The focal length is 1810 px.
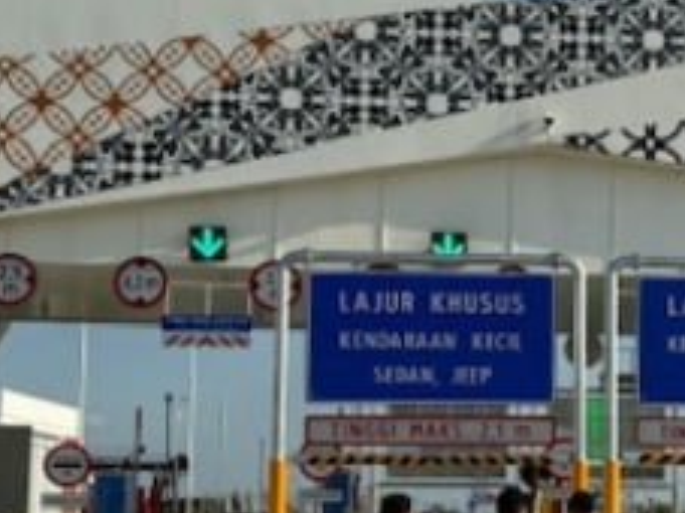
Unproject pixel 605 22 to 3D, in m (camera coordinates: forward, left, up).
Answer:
(27.86, -4.02, 3.61)

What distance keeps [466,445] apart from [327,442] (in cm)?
168

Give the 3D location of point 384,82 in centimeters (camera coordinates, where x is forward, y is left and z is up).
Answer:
(2777, -65, 262)

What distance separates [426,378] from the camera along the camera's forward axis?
2203cm

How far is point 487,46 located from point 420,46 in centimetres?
101

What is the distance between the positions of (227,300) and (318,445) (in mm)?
10244

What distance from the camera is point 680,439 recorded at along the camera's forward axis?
21.8 metres

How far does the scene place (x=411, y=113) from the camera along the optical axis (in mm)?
27728

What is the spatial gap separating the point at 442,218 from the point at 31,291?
20.1 ft

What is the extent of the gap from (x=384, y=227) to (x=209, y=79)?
340 cm

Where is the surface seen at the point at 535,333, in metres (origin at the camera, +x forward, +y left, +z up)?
(22.06, -2.34, -0.93)

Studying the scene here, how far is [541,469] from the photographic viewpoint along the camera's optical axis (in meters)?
25.2

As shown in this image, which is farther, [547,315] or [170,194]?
[170,194]

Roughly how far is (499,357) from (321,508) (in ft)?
64.2

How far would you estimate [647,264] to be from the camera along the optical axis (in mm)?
22348

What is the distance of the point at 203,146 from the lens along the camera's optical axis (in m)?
27.8

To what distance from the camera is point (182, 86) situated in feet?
91.7

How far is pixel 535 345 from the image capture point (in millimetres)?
22039

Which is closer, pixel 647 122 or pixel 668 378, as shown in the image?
pixel 668 378

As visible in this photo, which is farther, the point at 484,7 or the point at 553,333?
the point at 484,7

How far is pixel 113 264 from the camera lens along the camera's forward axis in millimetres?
28292
